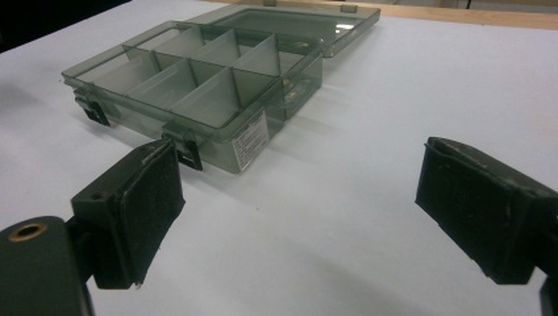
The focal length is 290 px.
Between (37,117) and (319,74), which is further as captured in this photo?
(37,117)

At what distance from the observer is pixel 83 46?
1.387ft

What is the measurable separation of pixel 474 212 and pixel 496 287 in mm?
75

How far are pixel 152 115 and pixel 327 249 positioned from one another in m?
0.14

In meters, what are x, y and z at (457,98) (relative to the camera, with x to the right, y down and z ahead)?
(0.138, -0.046, 0.219)

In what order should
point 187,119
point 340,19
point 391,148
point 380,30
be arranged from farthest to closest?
1. point 340,19
2. point 380,30
3. point 391,148
4. point 187,119

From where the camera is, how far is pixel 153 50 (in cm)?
26.1

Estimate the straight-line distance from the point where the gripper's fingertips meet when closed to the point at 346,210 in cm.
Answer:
6.1

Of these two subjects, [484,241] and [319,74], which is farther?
[319,74]

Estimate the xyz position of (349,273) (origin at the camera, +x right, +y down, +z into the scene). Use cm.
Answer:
(3.4, 5.5, 13.6)

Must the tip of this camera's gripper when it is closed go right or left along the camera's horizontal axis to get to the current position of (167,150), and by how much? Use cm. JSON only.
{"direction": "left", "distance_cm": 4.3}

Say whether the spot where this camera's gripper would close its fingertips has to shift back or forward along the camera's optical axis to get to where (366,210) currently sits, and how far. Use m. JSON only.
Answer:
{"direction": "forward", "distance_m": 0.047}

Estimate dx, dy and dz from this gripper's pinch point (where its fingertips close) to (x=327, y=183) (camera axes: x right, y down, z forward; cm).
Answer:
(2.1, 0.9, 6.5)

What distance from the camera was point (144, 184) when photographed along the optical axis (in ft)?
0.24

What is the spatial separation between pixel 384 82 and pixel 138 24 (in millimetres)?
416

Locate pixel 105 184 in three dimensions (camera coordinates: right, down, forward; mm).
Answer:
(-41, 7, 68)

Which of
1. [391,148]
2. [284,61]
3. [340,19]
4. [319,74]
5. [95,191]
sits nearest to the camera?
[95,191]

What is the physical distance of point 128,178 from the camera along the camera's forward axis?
7.1cm

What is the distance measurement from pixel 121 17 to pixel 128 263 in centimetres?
57.1

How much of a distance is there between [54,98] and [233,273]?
30.7 centimetres

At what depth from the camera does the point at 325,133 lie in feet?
0.69

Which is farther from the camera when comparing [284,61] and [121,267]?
[284,61]

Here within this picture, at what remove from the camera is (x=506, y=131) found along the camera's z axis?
0.614 feet

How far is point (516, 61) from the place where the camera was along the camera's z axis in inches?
9.60

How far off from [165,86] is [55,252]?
19.7cm

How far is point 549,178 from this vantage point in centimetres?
15.7

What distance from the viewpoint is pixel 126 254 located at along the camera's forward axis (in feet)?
0.22
